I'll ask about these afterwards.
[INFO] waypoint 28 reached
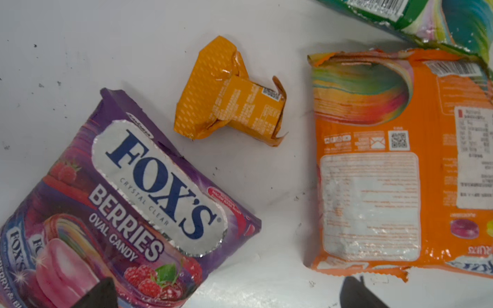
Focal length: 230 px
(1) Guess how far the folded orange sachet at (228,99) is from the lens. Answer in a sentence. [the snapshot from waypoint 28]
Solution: Its depth is about 6.4 inches.
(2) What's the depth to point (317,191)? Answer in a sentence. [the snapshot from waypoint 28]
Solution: The depth is 7.2 inches.
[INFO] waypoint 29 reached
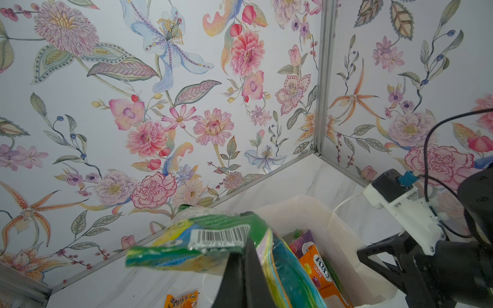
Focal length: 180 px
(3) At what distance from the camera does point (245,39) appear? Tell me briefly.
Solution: About 21.5 inches from the camera.
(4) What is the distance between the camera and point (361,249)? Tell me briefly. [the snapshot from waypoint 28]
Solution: Depth: 5.9 inches.
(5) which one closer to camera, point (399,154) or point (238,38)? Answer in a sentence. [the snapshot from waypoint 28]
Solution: Point (399,154) is the nearer one.
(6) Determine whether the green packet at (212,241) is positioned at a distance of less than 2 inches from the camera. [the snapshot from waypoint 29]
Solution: No
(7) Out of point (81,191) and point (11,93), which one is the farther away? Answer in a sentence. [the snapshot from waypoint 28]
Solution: Point (11,93) sits farther back.
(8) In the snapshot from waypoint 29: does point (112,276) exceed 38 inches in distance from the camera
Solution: No
